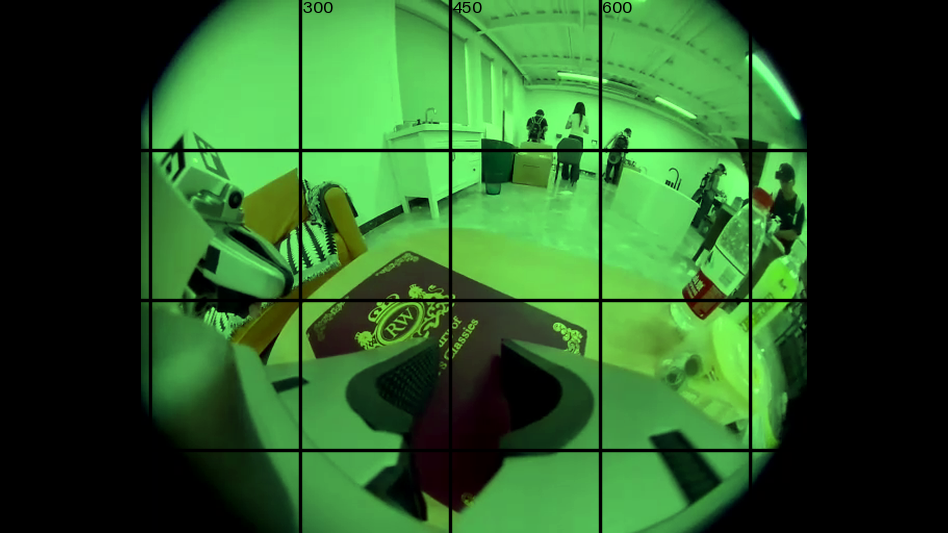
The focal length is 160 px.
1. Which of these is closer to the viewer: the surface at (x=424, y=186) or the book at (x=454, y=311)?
the book at (x=454, y=311)
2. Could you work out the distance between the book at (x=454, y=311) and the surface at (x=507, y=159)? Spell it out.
two hundred fifty-two centimetres
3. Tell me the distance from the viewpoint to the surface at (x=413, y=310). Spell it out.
thirteen centimetres
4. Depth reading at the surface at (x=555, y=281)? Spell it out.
twenty-one centimetres
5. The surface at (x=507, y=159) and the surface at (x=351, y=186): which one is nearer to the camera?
the surface at (x=351, y=186)
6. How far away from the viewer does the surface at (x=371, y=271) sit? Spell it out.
twenty-five centimetres
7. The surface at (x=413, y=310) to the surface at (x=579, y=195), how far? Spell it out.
two hundred eighty centimetres
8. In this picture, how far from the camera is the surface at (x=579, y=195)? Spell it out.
two hundred five centimetres
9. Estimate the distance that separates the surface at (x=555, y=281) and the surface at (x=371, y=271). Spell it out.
thirty centimetres
